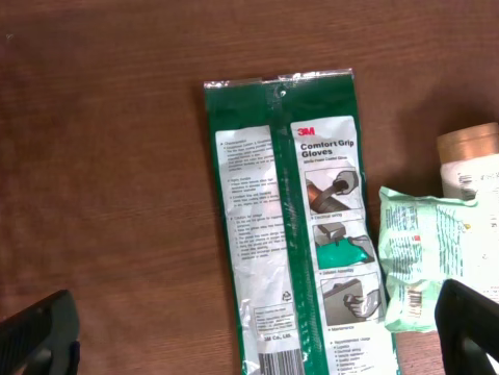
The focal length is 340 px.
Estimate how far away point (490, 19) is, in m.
0.343
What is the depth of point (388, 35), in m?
0.339
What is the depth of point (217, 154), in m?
0.312
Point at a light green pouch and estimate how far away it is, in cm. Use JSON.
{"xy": [431, 228], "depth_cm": 28.0}
